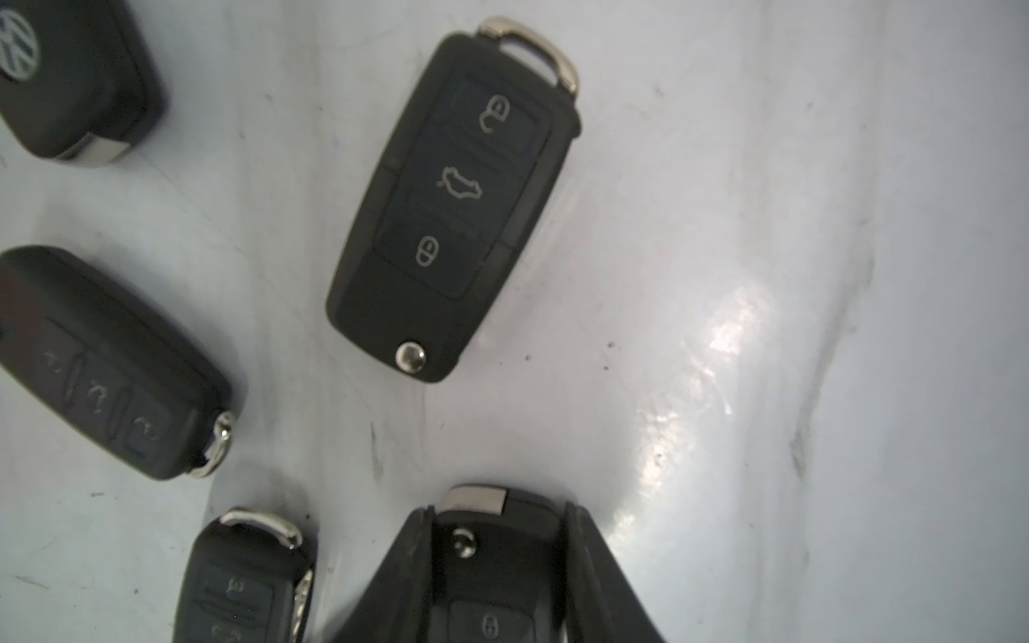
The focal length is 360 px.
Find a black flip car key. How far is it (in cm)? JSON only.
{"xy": [248, 581], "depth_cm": 9.6}
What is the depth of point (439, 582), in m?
0.080
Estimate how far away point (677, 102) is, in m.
0.074
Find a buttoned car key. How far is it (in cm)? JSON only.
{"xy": [487, 128], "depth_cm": 6.7}
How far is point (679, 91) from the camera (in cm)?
7.4
